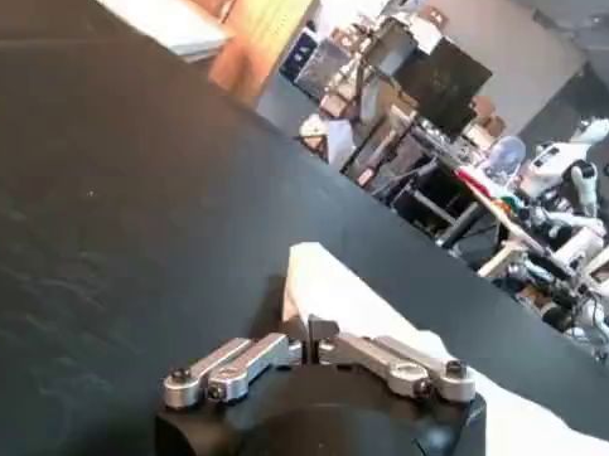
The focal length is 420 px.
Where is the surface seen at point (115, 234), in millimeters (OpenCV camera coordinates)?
(-102, 4, 219)

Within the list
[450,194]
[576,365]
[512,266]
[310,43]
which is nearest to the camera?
[576,365]

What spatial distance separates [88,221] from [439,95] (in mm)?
2299

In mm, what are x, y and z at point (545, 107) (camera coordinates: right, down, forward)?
(4090, -2049, 7224)

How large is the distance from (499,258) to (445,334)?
1.642 metres

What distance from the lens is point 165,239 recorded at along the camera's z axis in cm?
24.5

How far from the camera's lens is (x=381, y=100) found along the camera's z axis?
4015 mm

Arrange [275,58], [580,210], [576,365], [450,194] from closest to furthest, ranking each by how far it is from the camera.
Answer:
[576,365], [275,58], [580,210], [450,194]

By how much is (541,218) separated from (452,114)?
105.8cm

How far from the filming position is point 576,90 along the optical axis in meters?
7.043

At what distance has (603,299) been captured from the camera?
1946 mm

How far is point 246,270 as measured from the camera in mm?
275

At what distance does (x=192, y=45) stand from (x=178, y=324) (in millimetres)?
631

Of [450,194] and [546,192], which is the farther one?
[450,194]

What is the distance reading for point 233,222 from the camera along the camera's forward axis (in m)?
0.313

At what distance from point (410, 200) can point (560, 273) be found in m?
2.552

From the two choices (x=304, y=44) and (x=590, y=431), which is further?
(x=304, y=44)

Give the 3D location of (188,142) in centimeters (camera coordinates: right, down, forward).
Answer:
(-10.4, -7.6, 36.9)

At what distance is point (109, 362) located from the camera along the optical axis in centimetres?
16.2

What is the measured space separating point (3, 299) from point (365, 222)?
0.405 m

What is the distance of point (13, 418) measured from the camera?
127 millimetres

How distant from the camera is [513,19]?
22.894ft

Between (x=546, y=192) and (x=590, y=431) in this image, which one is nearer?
(x=590, y=431)
